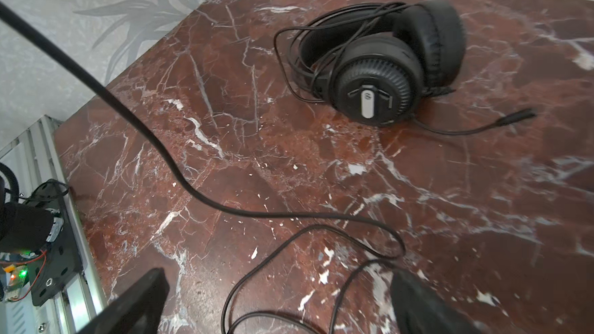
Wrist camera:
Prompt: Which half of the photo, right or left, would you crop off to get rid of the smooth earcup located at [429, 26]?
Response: Right

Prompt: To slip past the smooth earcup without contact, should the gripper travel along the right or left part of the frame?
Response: Left

